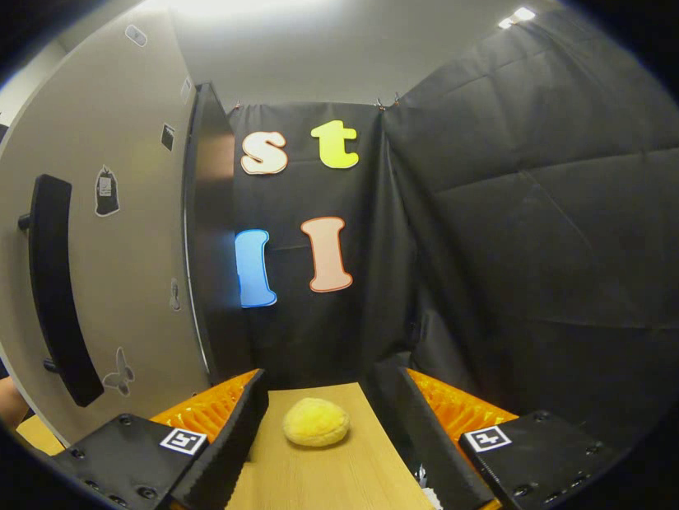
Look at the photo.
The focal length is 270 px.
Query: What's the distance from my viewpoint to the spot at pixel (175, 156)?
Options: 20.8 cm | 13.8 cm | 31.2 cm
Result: 31.2 cm
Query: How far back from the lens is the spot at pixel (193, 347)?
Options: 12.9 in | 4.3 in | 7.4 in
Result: 12.9 in
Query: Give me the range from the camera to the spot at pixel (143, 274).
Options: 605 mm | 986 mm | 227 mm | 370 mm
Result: 227 mm
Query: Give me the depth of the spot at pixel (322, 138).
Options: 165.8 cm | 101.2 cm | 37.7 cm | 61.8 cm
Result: 101.2 cm
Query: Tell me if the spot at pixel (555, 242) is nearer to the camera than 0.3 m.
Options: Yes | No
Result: No
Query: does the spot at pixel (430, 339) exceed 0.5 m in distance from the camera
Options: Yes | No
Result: Yes
